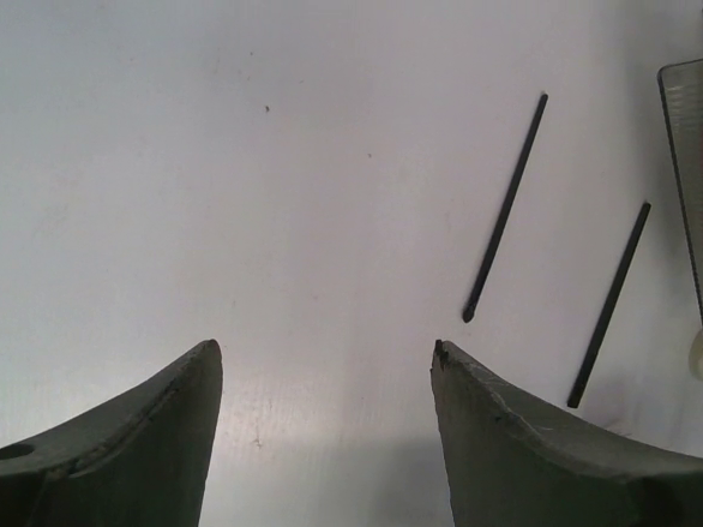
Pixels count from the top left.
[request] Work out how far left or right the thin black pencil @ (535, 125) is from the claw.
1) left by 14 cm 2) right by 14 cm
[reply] 2) right by 14 cm
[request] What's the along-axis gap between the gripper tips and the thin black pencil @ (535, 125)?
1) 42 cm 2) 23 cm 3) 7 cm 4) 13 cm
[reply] 2) 23 cm
